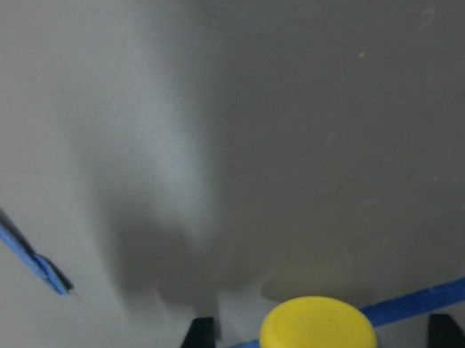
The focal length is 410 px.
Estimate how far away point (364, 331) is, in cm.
13.8
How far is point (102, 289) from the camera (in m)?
0.152
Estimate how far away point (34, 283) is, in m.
0.150
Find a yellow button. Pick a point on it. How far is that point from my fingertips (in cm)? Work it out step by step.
Where the fingertips would meet: at (318, 331), depth: about 16.0 cm
Yellow button: at (315, 337), depth: about 13.3 cm
Forward = object depth - fingertip depth = 13.3 - 16.0 = -2.7 cm
Right of the fingertips: about -0.3 cm
Down from the fingertips: about -0.8 cm
Straight-line distance = sqrt(forward^2 + right^2 + down^2) = sqrt((-2.7)^2 + (-0.3)^2 + (-0.8)^2) = 2.8 cm
